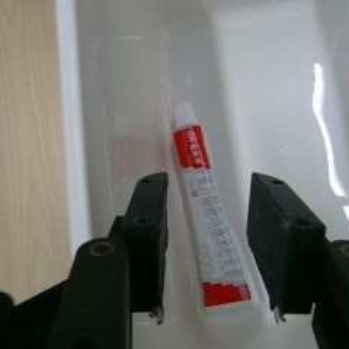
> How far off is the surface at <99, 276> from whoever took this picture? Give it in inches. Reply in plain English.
Around 2.4 in.
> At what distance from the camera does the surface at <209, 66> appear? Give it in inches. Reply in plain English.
Maybe 9.2 in.
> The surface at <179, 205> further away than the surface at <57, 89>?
nope
